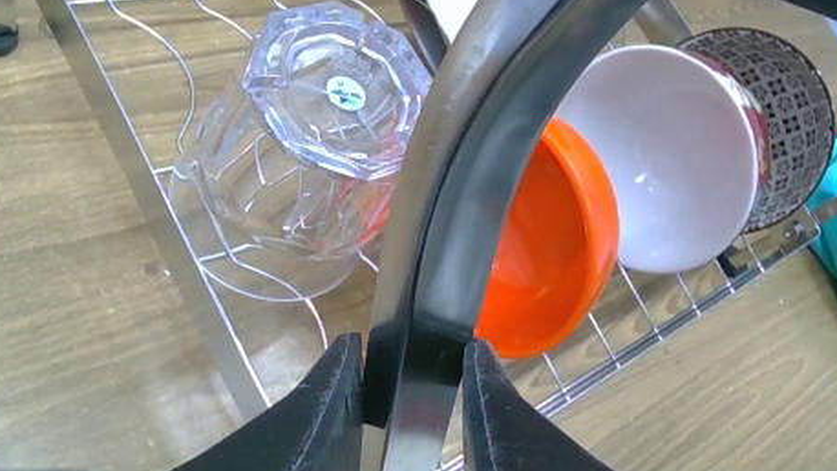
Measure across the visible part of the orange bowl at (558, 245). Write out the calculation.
True size ≈ 9.0 cm
Edge pixels: (522, 356), (591, 148)
Size in the image = √((591 - 522)² + (356 - 148)²) = 219 px
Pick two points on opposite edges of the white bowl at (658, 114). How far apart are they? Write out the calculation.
True size ≈ 10.7 cm
Edge pixels: (624, 48), (712, 256)
Size in the image = √((712 - 624)² + (256 - 48)²) = 226 px
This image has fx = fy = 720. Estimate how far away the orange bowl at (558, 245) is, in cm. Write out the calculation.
Depth = focal length × true size / size in the image = 720 × 9.0 / 219 = 29.6 cm
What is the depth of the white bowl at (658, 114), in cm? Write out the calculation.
Depth = focal length × true size / size in the image = 720 × 10.7 / 226 = 34.1 cm
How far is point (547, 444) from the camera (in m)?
0.090
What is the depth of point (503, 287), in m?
0.306
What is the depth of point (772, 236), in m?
0.550
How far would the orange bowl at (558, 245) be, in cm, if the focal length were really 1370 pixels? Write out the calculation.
Depth = focal length × true size / size in the image = 1370 × 9.0 / 219 = 56.3 cm
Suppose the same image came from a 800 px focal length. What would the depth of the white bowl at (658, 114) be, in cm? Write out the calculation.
Depth = focal length × true size / size in the image = 800 × 10.7 / 226 = 37.9 cm
